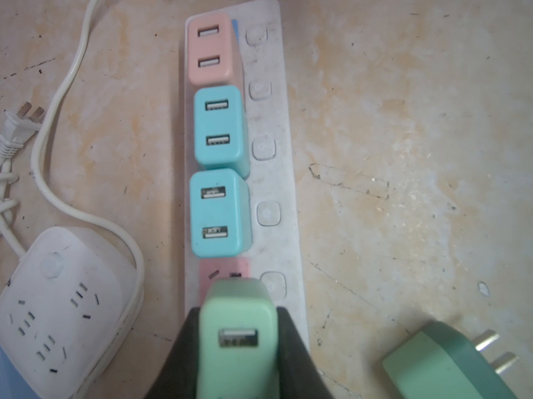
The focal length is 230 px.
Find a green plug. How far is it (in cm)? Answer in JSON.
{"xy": [236, 339], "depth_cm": 7.5}
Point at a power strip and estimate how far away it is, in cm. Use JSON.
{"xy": [276, 199], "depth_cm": 15.4}
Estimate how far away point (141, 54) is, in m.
0.234
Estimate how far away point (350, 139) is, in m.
0.179
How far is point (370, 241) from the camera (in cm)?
16.5
